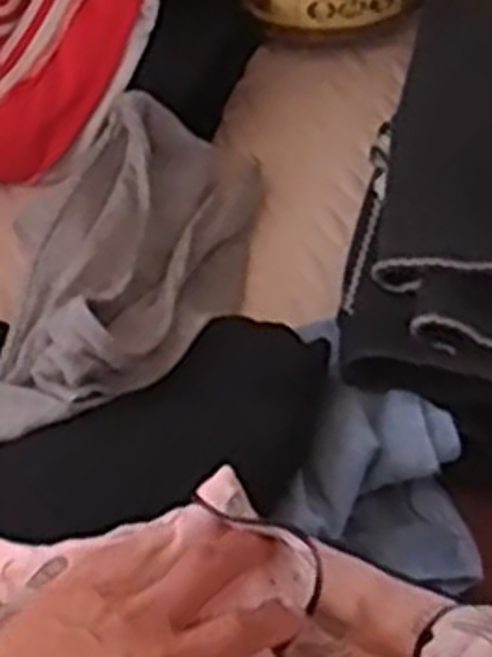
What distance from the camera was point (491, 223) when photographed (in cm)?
65.3

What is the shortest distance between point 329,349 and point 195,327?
7.6 cm

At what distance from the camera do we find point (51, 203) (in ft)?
2.21

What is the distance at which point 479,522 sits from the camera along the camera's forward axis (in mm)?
688

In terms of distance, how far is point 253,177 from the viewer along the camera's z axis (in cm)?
70.9

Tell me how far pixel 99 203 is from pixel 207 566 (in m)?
0.26

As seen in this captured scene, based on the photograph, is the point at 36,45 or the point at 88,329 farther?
the point at 36,45

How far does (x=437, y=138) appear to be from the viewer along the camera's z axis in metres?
0.67

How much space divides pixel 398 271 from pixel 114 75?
211 mm

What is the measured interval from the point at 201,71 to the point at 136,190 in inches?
3.63

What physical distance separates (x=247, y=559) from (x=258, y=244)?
0.24 metres

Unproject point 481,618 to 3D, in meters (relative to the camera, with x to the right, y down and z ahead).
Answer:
(0.107, 0.131, 0.546)

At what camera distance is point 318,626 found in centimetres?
57.0

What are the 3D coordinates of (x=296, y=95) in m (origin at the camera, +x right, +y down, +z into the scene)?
(0.033, -0.153, 0.775)

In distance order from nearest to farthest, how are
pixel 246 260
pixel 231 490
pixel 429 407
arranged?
pixel 231 490
pixel 429 407
pixel 246 260

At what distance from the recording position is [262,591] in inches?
20.88

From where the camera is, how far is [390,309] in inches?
24.83

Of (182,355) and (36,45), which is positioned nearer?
(182,355)

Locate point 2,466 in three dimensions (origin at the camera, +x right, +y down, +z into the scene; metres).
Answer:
(-0.120, 0.068, 0.591)

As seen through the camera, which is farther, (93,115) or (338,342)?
(93,115)

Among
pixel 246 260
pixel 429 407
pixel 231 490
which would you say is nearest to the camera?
pixel 231 490

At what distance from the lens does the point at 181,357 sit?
622mm

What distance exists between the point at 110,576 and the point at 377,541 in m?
0.16
